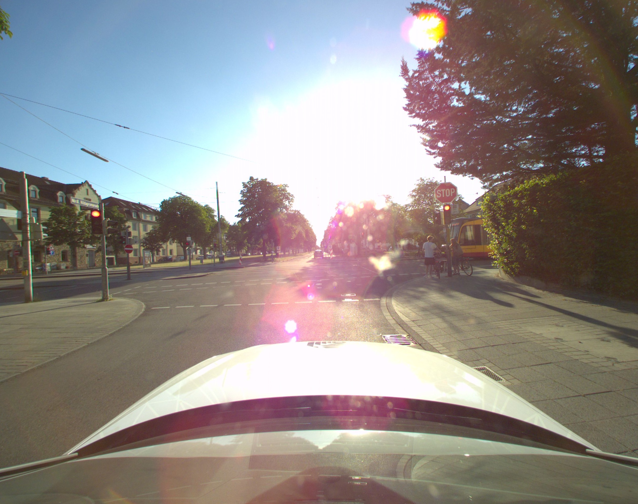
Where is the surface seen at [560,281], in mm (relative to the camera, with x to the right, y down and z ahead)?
(6022, 783, 6078)

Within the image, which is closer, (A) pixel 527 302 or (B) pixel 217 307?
(A) pixel 527 302

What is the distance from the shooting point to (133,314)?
239 inches

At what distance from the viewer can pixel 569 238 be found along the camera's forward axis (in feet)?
18.1

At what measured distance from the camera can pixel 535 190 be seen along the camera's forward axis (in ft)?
20.1

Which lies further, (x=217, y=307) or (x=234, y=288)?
(x=234, y=288)

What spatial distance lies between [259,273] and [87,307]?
9.33m

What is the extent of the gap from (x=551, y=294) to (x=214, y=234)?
69182 millimetres

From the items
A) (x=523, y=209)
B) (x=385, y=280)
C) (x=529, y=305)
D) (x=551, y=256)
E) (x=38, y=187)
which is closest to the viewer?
(x=529, y=305)

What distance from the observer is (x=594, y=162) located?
16.0ft

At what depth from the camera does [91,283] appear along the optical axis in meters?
14.4

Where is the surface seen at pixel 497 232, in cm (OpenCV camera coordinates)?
(604, -61, 827)

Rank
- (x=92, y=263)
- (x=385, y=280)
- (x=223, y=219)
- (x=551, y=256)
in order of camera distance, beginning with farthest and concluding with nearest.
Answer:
(x=223, y=219) → (x=92, y=263) → (x=385, y=280) → (x=551, y=256)

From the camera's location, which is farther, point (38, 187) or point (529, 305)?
point (38, 187)

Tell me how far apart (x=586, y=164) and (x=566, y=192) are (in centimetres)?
62

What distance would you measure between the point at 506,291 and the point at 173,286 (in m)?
13.4

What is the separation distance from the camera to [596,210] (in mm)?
4886

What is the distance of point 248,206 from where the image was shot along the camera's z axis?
122 feet

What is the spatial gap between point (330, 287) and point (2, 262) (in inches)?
2137

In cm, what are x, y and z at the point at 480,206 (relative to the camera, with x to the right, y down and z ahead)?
(573, -158, 872)

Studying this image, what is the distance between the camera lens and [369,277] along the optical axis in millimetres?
11889

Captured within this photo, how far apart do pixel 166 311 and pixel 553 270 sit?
10242 millimetres

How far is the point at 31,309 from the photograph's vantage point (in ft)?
22.9
